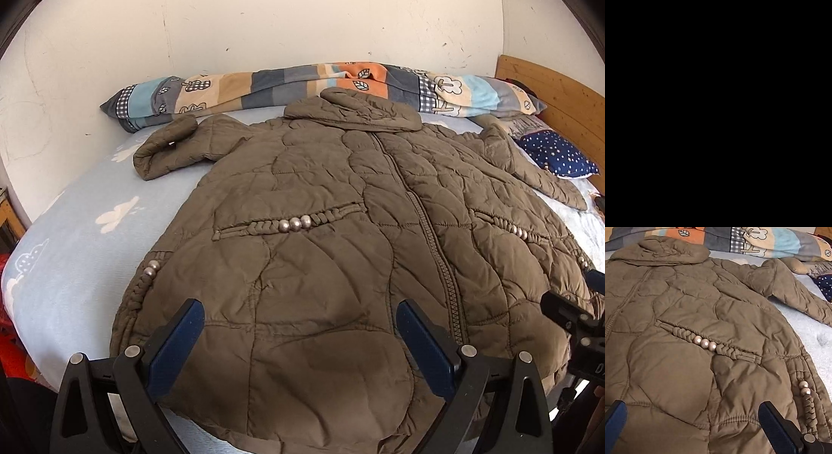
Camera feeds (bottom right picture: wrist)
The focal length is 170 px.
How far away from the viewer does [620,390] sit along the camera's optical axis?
13.0cm

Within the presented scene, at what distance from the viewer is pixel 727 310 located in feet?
0.812

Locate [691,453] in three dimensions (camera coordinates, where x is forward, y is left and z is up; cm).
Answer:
(10.8, 1.8, -8.8)

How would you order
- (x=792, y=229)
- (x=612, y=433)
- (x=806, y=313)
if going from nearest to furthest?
(x=612, y=433) < (x=806, y=313) < (x=792, y=229)

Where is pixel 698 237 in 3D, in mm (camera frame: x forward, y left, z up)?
(638, 68, 457)

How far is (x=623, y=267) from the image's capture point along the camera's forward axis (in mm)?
362

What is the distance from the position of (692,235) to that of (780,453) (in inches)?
30.68

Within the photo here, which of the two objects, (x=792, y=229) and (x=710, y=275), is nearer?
(x=710, y=275)

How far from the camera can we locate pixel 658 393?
137 millimetres

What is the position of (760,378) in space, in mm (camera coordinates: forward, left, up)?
(162, -43, -37)

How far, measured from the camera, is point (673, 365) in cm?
16.0

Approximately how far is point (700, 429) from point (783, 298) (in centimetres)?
31.3

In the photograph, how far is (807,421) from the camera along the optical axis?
0.138 meters

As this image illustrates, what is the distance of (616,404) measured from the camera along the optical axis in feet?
0.275

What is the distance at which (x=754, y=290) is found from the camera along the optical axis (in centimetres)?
35.6

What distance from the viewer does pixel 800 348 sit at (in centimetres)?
21.1

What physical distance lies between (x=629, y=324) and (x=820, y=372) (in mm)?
297

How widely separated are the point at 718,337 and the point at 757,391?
0.080 m

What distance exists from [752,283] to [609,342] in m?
0.306

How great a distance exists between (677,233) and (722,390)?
717 millimetres

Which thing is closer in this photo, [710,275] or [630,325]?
[630,325]

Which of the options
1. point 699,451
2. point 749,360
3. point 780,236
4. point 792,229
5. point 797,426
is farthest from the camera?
point 792,229

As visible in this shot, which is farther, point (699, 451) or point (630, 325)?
point (630, 325)
